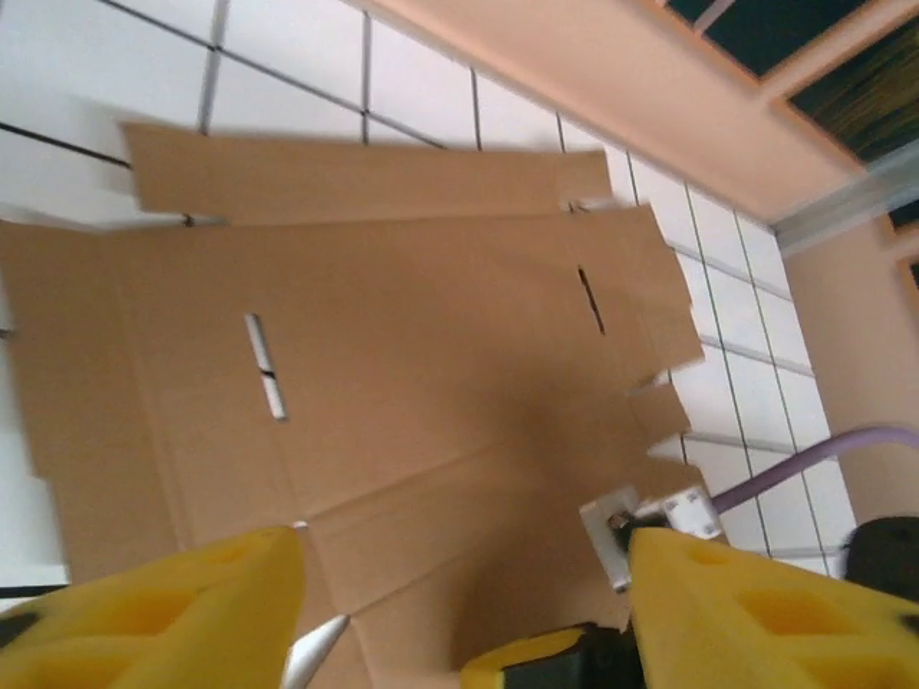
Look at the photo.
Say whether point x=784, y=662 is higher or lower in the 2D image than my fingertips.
lower
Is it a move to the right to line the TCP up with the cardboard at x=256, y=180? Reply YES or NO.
NO
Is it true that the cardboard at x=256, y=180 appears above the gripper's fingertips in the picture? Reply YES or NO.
YES
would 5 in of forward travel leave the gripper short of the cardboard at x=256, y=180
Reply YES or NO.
YES
